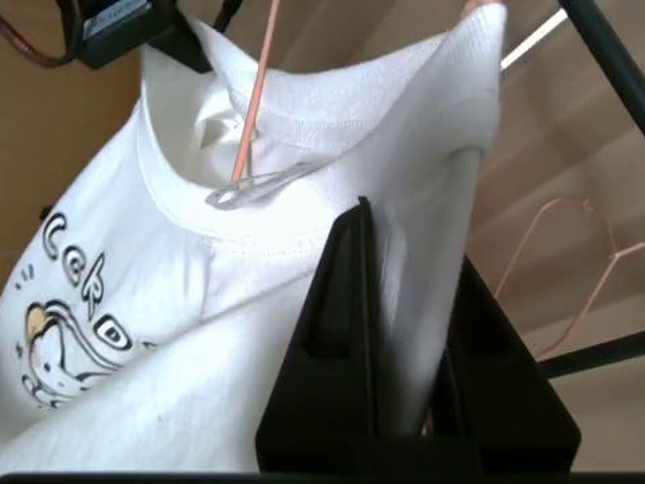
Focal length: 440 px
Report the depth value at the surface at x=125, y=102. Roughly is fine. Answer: 1457 millimeters
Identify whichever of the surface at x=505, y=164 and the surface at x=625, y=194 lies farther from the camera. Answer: The surface at x=505, y=164
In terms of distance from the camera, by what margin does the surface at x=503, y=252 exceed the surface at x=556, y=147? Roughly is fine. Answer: 109 millimeters
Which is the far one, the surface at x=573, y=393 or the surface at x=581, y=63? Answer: The surface at x=573, y=393
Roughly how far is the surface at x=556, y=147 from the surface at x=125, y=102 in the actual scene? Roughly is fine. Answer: 1334 millimeters
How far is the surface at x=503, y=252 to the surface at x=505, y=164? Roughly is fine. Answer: 146 millimeters
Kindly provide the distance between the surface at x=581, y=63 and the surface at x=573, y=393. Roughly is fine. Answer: 501 millimeters
